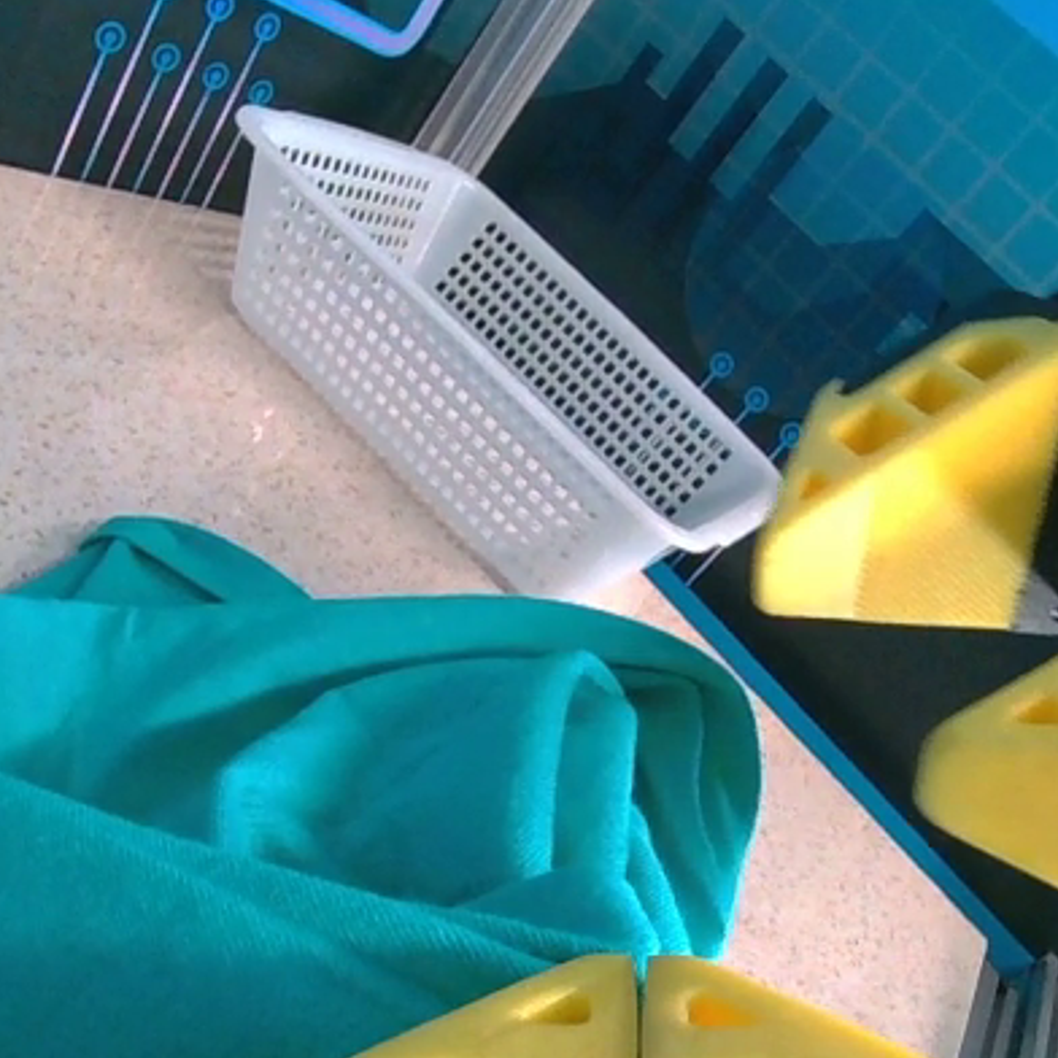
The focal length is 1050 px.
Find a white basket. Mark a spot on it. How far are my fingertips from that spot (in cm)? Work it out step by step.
Where the fingertips would meet: at (640, 1016), depth ≈ 9.3 cm
White basket: at (514, 400), depth ≈ 52.8 cm
Forward = object depth - fingertip depth = 52.8 - 9.3 = 43.5 cm
Right of the fingertips ≈ -5.7 cm
Down from the fingertips ≈ -14.9 cm
Total distance = sqrt(forward^2 + right^2 + down^2) = sqrt(43.5^2 + (-5.7)^2 + (-14.9)^2) = 46.3 cm
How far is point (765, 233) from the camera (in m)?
0.726
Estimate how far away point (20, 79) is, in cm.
54.3
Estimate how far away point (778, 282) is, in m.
0.727
